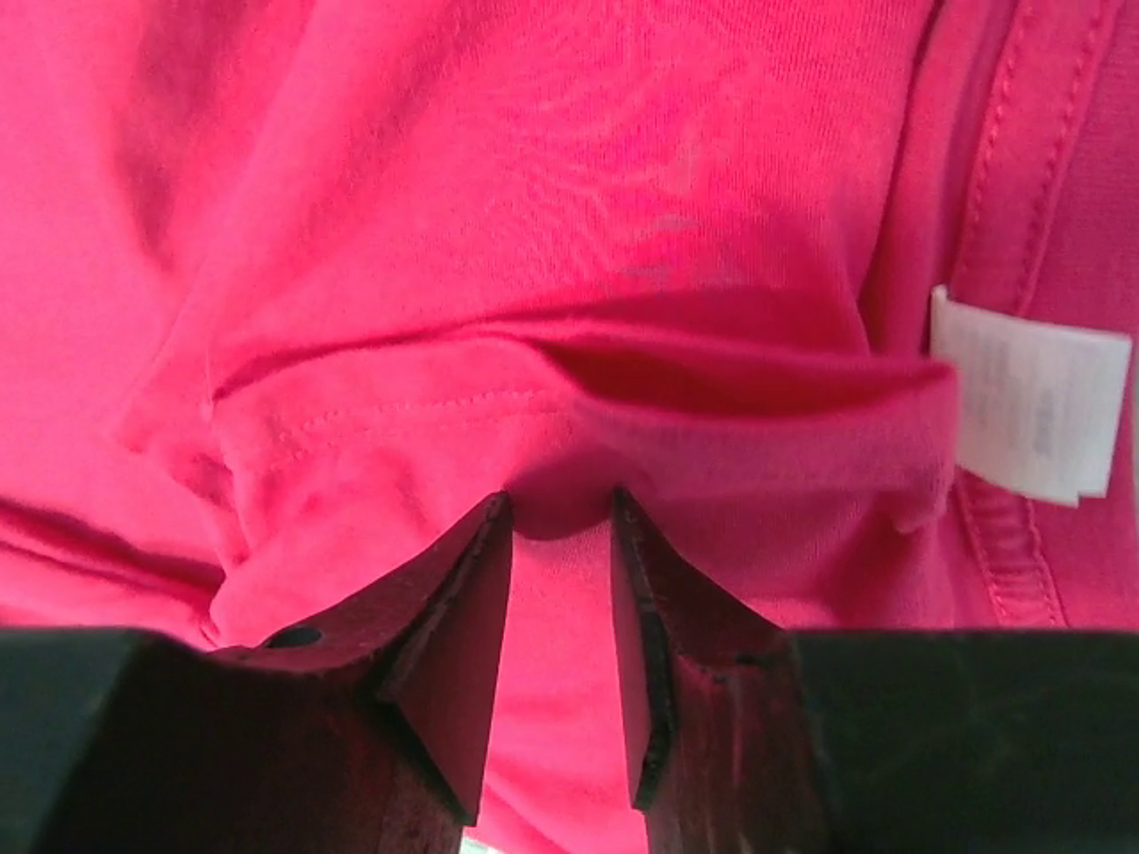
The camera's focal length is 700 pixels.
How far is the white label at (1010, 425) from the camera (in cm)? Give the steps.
Physical span ≈ 2.3 cm
Endpoints: (995, 484), (1038, 322)
Span in pixels = √((1038 - 995)² + (484 - 322)²) = 168 px
Depth = focal length · physical span / span in pixels = 700 · 2.3 / 168 = 9.6 cm
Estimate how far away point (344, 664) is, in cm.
5.8
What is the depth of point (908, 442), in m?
0.103
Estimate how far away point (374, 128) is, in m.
0.110
